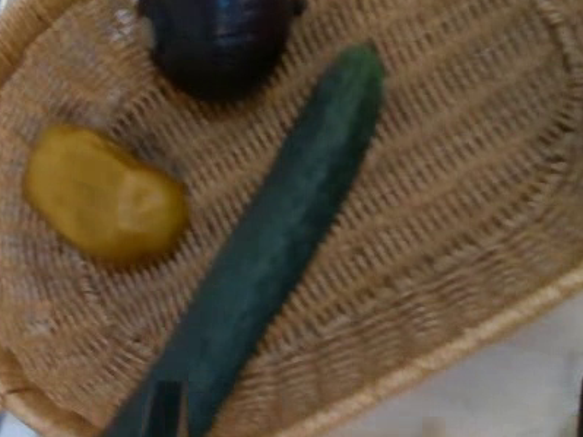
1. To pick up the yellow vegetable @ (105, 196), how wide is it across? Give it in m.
That'd be about 0.053 m.
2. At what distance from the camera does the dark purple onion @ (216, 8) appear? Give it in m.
That's 0.408 m.
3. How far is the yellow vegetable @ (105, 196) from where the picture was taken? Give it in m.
It's roughly 0.430 m from the lens.
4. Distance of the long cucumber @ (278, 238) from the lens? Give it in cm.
Roughly 38.3 cm from the viewpoint.
